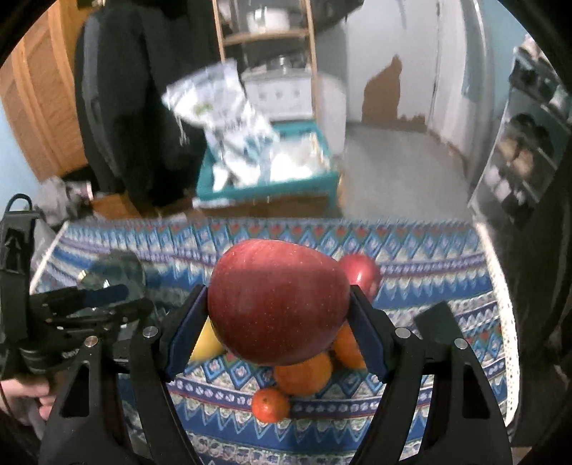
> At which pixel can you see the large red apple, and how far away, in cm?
(279, 304), 8.2 centimeters
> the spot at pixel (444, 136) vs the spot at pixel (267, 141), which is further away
the spot at pixel (444, 136)
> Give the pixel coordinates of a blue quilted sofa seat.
no blue quilted sofa seat in this image
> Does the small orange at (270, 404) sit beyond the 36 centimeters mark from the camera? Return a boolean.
false
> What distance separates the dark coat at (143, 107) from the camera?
45.5 centimeters
